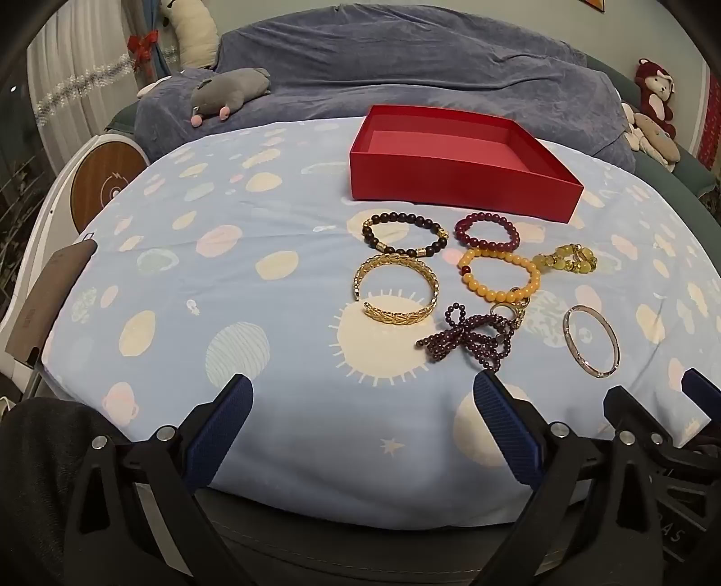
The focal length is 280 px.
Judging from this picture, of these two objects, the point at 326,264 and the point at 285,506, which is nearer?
the point at 285,506

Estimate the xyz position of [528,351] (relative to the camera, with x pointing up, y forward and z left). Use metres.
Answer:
(-0.037, 0.150, -0.106)

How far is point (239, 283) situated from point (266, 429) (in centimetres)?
11.5

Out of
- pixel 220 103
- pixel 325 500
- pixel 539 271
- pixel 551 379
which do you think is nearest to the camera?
pixel 325 500

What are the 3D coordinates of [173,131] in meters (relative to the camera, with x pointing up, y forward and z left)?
(0.670, 0.811, 0.779)

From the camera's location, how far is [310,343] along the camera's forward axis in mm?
164

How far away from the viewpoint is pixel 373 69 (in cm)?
96.7

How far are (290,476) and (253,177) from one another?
330 mm

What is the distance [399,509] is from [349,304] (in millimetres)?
127

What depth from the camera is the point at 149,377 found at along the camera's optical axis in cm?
14.5

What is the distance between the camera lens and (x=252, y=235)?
0.23 meters

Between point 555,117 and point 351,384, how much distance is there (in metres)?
1.27

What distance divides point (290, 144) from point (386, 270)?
321 millimetres

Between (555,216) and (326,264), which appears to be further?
(555,216)

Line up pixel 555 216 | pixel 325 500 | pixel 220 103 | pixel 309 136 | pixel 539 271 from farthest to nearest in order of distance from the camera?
pixel 220 103 > pixel 309 136 > pixel 555 216 > pixel 539 271 > pixel 325 500

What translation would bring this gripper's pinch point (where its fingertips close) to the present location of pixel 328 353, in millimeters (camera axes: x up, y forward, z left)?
(-1, 28, 19)

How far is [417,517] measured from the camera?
0.10 metres

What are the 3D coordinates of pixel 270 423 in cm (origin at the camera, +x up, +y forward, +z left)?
(-7.0, 13.2, 4.9)

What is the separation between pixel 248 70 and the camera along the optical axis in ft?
2.93

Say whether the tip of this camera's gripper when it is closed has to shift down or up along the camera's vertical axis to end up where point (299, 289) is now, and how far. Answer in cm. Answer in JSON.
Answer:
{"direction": "up", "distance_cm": 3.7}

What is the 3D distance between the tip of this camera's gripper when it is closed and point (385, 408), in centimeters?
2.9

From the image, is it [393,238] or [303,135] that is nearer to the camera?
[393,238]

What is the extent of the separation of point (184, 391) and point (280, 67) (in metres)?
1.54

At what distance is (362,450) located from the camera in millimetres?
122

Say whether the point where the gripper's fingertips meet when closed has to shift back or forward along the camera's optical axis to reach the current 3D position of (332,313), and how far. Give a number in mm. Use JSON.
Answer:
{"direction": "forward", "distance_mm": 46}

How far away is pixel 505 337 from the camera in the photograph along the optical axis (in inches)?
6.13

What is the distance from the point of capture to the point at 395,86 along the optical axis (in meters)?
0.91
